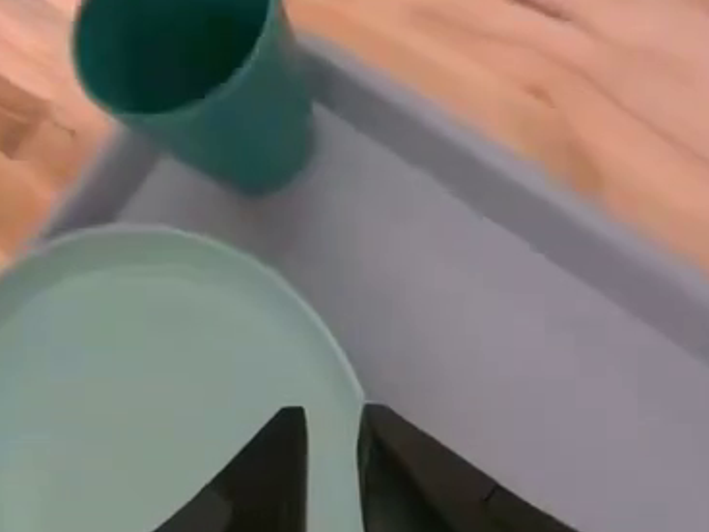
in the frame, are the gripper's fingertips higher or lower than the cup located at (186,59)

lower

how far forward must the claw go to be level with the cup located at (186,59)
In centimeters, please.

around 19.9 cm

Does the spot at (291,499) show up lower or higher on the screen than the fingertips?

lower

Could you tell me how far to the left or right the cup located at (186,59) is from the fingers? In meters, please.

0.050 m to the left

